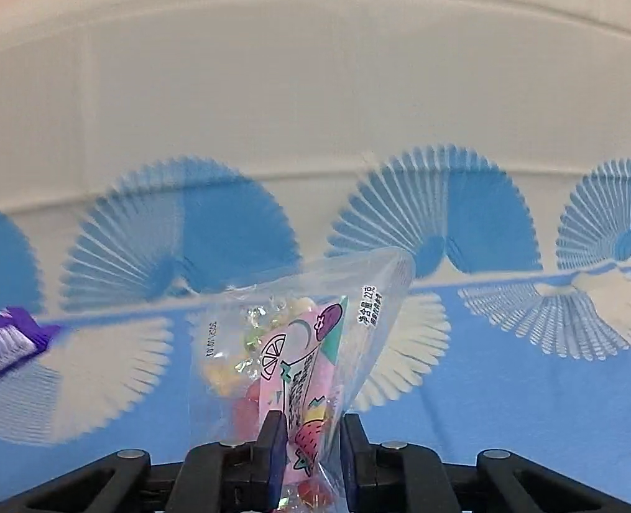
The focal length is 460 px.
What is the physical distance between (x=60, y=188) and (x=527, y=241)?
1.847 ft

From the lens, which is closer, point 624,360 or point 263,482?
point 263,482

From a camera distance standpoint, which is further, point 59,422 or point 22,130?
point 22,130

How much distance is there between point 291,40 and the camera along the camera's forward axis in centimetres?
48.1

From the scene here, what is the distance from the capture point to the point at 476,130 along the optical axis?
0.524 meters

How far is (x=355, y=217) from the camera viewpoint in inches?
20.45

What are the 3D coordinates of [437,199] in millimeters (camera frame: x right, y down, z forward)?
(141, -68, 528)

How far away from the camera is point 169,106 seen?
18.88 inches

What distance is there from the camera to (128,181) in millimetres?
485

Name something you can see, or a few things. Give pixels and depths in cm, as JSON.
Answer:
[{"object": "candy bag", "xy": [301, 346], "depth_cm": 15.6}]

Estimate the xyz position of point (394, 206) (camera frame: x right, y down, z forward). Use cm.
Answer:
(8.9, -5.8, 52.3)

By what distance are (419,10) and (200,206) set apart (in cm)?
34.1

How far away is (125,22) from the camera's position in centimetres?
45.5

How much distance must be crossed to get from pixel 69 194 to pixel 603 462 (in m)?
0.591

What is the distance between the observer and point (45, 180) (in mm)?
472

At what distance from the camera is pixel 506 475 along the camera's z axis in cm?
7.6

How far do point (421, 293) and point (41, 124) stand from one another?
1.591 feet
